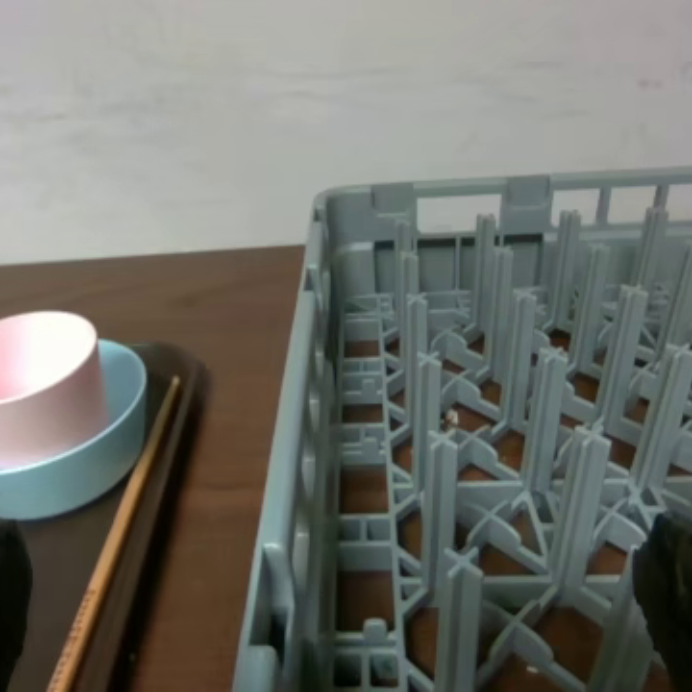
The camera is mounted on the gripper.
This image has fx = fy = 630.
Along the tool axis, the glossy pink cup sits beyond the tool tip by 213 millimeters.
Relative to the jaws, the side-to-side position of the glossy pink cup is 162 millimeters left.
The lateral move that lines the hand up with the light-blue bowl at pixel (35,491) is 138 millimeters left.
